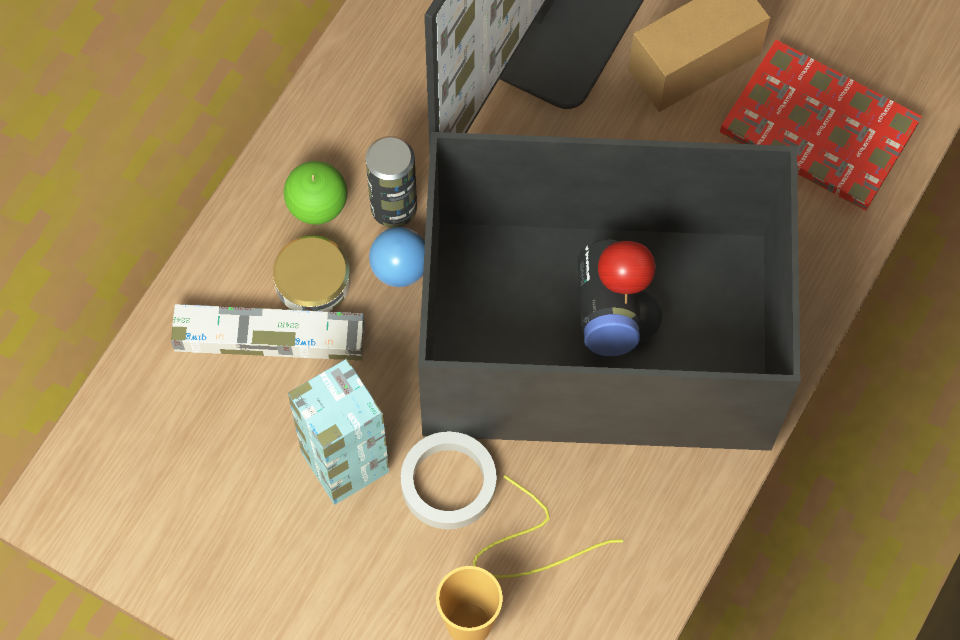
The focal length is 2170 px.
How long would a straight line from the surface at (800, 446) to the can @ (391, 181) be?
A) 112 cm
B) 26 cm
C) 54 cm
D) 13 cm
A
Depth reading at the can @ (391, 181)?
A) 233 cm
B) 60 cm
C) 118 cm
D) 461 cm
A
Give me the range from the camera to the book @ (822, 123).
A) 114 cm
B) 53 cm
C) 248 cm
C
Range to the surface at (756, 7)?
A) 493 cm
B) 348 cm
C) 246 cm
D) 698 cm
C
